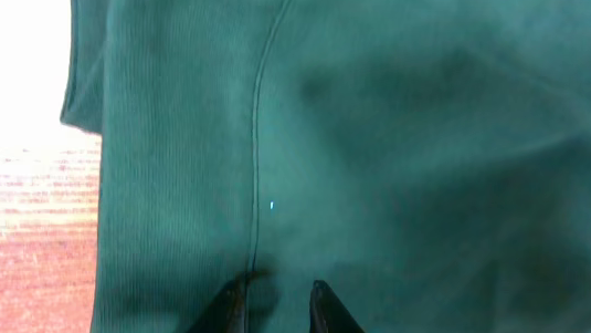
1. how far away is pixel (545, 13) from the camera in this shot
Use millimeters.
~136 mm.
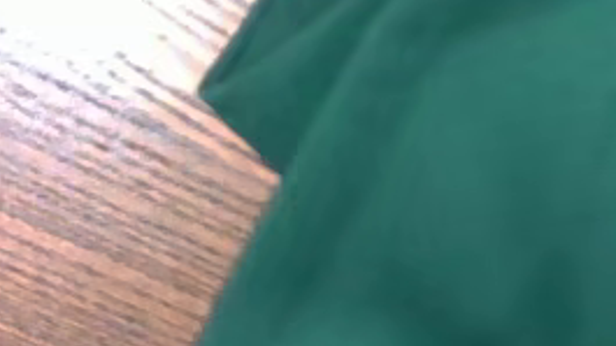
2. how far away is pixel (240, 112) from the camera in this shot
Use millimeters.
~129 mm.
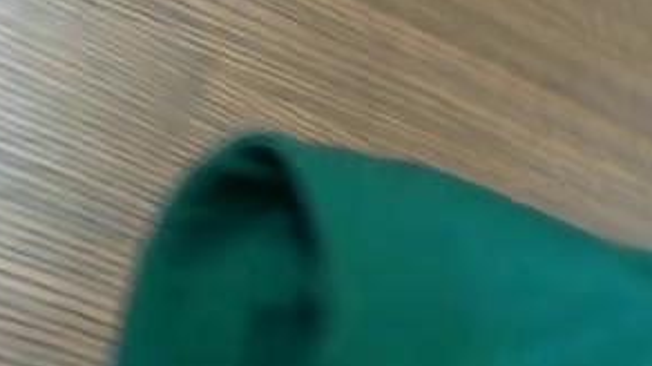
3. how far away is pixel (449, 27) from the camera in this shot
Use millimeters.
~212 mm.
